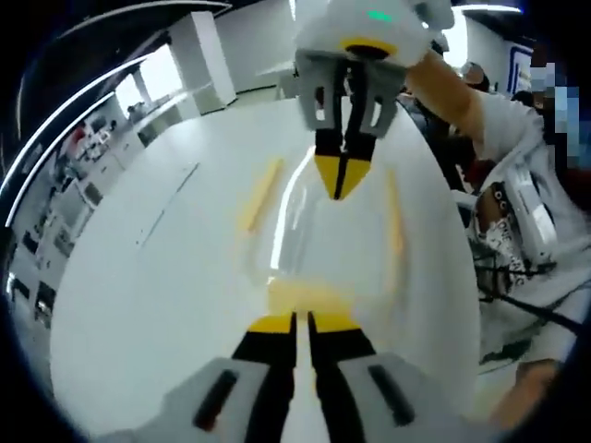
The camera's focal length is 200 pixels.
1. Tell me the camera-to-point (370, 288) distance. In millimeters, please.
197 mm
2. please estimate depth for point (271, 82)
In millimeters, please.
3808 mm
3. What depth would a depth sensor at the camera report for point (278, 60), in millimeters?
3318 mm
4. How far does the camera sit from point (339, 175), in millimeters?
163 mm
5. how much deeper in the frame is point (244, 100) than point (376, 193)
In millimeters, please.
3398 mm
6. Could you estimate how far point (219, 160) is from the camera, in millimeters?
432 mm
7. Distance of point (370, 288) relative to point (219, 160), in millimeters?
426 mm
